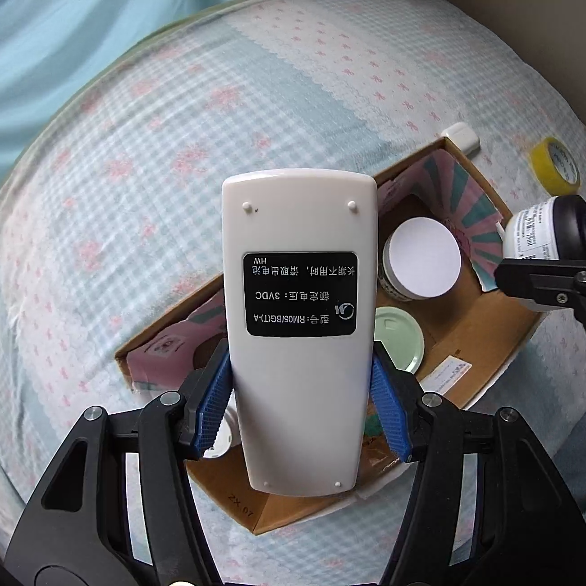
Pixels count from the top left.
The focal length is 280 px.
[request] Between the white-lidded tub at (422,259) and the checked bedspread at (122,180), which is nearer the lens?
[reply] white-lidded tub
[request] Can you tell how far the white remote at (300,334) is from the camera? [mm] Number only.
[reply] 98
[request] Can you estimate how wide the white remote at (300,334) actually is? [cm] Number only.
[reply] 5.4
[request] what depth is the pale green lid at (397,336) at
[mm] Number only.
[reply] 220
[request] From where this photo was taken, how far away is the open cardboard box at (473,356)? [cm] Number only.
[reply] 18.4
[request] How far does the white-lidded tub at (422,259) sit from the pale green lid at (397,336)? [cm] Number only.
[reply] 6.7
